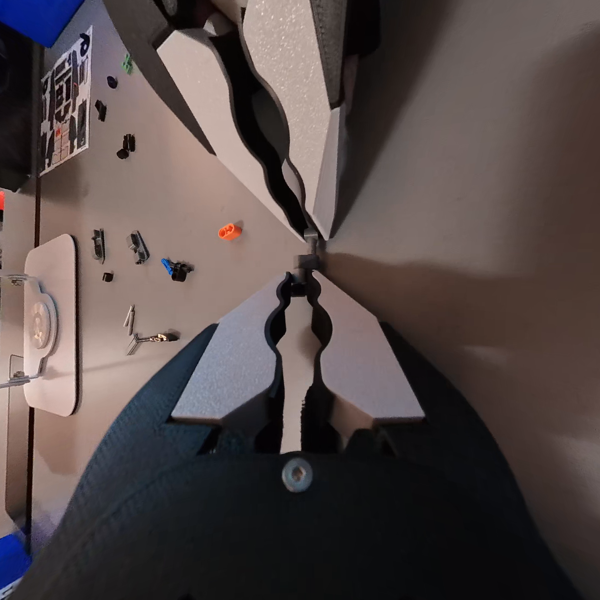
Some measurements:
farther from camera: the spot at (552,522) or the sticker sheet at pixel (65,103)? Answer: Comparing how far the spot at (552,522) and the sticker sheet at pixel (65,103) are from the camera, the farther is the sticker sheet at pixel (65,103).
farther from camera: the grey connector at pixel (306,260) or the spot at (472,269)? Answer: Comparing how far the grey connector at pixel (306,260) and the spot at (472,269) are from the camera, the farther is the grey connector at pixel (306,260).
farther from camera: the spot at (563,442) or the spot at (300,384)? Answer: Comparing how far the spot at (563,442) and the spot at (300,384) are from the camera, the farther is the spot at (300,384).
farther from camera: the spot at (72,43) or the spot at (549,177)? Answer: Comparing how far the spot at (72,43) and the spot at (549,177) are from the camera, the farther is the spot at (72,43).
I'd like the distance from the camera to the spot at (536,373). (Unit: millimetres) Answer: Along the camera's viewing axis, the spot at (536,373) is 105 mm out.
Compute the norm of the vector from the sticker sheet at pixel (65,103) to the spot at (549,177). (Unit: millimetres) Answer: The sticker sheet at pixel (65,103) and the spot at (549,177) are 526 mm apart.
